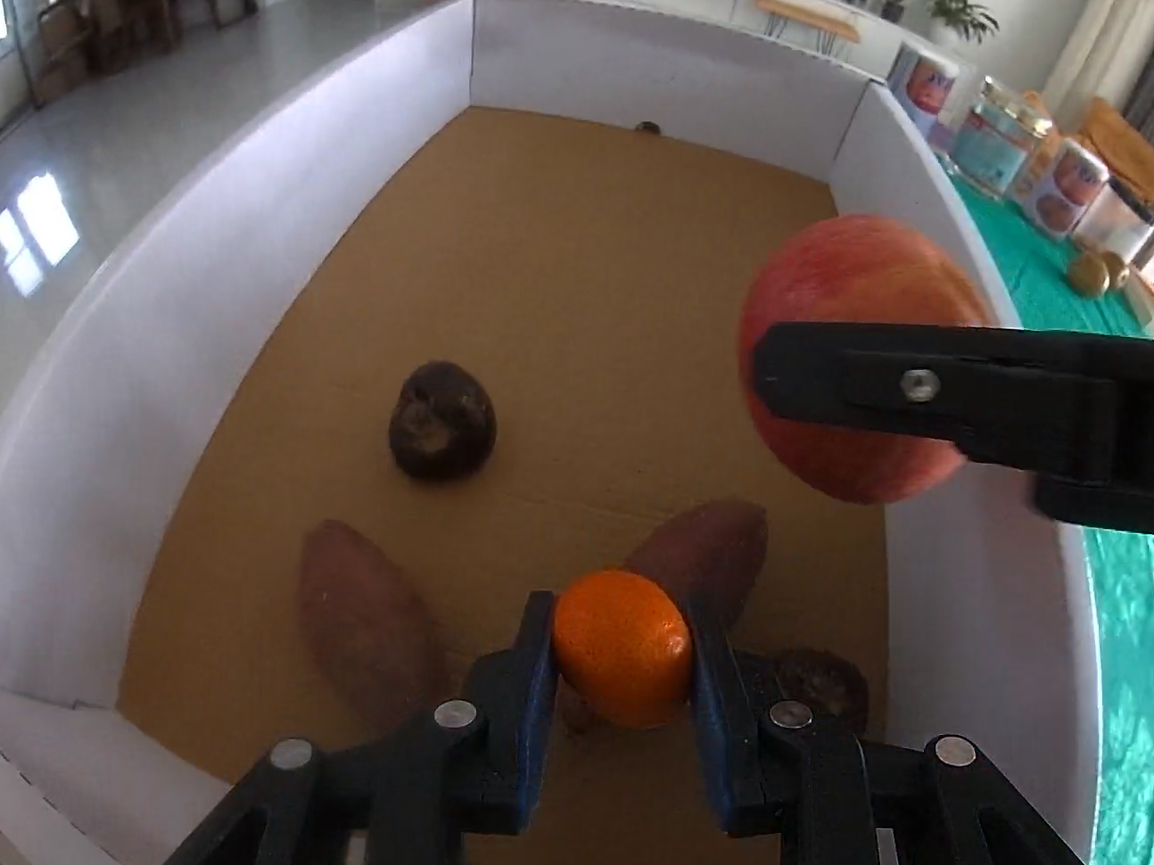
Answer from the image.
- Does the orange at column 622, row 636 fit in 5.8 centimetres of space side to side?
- yes
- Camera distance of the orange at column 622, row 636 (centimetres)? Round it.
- Depth: 10 centimetres.
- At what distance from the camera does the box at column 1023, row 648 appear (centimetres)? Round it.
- I'd say 12 centimetres.
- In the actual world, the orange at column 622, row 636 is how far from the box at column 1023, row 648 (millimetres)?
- The distance is about 116 millimetres.
